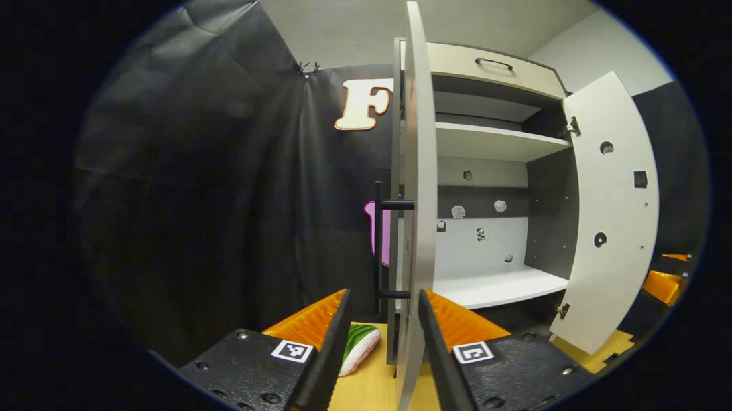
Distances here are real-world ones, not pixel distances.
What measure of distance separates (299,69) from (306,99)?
0.18 meters

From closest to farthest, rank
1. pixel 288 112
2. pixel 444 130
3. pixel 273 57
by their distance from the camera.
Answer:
1. pixel 444 130
2. pixel 273 57
3. pixel 288 112

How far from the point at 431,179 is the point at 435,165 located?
13 millimetres

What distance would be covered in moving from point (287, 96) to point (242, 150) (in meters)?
0.38

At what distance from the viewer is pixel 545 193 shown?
51.3 centimetres

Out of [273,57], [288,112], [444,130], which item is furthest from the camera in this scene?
[288,112]

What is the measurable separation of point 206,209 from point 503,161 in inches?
35.87

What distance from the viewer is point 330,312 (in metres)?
0.11

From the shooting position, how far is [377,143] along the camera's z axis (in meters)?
0.83

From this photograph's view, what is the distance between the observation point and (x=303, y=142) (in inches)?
33.95

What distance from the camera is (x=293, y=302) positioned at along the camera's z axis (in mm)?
785

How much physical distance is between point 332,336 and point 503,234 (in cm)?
75.1

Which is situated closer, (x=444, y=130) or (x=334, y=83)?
(x=444, y=130)

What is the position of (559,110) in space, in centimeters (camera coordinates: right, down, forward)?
(56.2, -32.0, 37.2)

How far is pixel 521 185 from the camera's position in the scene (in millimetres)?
624

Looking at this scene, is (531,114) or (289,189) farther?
(289,189)

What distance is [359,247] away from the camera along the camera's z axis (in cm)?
84.4

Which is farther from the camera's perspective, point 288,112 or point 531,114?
point 288,112

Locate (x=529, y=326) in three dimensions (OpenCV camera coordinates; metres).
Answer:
(0.507, 0.460, 0.431)

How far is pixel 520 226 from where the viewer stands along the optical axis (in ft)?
2.07

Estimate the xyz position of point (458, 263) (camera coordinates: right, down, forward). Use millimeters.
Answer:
(313, 230, 661)

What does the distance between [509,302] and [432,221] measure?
17.56 inches

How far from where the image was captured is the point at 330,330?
0.09 metres
